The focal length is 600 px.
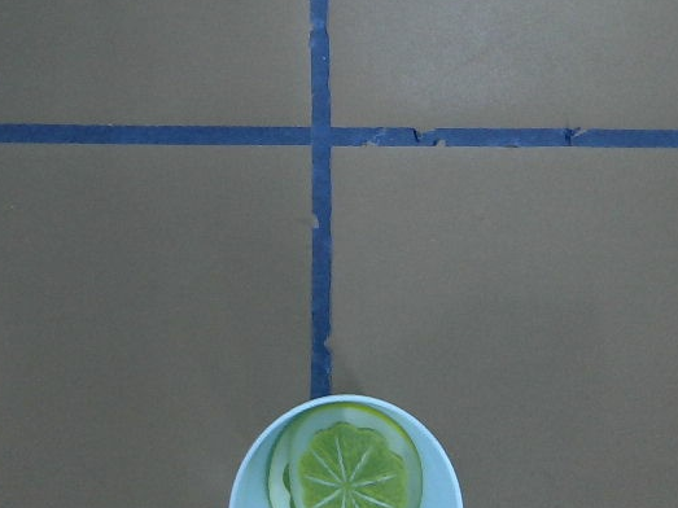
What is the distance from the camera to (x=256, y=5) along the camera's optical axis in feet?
1.006

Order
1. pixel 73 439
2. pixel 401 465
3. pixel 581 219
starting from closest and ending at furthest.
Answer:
1. pixel 401 465
2. pixel 73 439
3. pixel 581 219

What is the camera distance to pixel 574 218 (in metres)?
0.301

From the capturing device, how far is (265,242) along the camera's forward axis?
0.961 feet

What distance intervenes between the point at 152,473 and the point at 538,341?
0.192 m

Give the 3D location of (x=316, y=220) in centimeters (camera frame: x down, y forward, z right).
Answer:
(-1.6, 29.5, -1.1)

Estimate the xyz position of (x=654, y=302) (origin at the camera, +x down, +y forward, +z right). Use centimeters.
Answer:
(2.4, 29.8, 15.6)

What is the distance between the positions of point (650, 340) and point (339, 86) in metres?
0.199

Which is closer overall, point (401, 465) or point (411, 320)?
point (401, 465)

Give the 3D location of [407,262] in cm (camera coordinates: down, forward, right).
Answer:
(0.4, 29.5, 3.4)

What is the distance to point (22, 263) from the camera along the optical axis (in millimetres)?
287

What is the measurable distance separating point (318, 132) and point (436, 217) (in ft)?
0.239

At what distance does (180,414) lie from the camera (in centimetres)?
28.2

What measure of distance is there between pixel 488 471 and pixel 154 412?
15.8cm

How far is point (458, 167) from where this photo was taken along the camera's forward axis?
302 millimetres

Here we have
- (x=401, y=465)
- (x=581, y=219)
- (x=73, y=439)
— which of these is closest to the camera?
(x=401, y=465)

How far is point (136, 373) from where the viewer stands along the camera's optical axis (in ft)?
0.930

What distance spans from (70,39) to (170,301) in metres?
0.144

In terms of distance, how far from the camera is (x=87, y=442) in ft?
0.915

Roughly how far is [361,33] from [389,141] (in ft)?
0.198

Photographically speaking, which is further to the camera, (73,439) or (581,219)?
(581,219)

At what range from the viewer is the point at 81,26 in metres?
0.301

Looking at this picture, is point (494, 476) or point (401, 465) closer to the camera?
point (401, 465)
